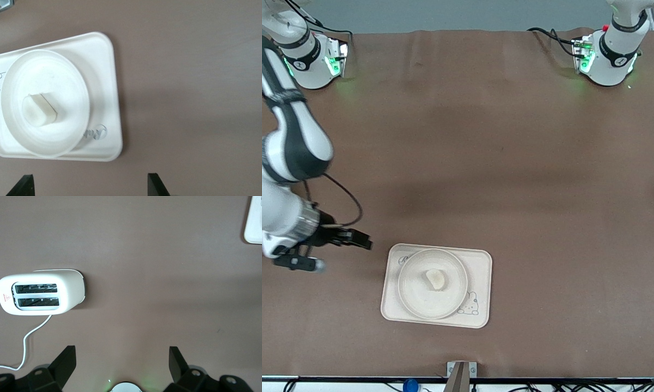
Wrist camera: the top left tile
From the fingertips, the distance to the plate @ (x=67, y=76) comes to 22.7 centimetres.
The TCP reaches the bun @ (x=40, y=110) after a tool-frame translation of 10.0 centimetres left, 3.4 centimetres up and 18.3 centimetres forward.
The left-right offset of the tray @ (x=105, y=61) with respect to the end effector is 1.6 centimetres right.
